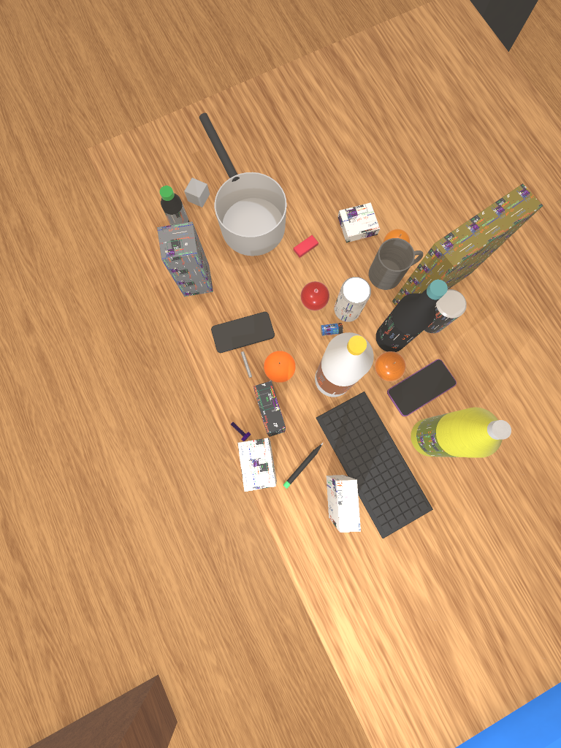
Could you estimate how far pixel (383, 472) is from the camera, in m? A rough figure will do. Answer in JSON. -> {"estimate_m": 0.91}
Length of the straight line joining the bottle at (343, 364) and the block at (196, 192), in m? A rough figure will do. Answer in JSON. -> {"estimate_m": 0.63}
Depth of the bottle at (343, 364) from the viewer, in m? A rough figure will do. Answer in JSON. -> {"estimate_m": 0.70}
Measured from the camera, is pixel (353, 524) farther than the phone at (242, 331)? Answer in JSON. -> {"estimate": false}
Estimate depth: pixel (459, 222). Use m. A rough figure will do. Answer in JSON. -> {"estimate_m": 1.04}
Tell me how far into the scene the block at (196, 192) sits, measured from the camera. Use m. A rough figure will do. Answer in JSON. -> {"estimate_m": 1.01}
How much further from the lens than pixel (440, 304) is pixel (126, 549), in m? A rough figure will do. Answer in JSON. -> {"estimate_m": 0.78}
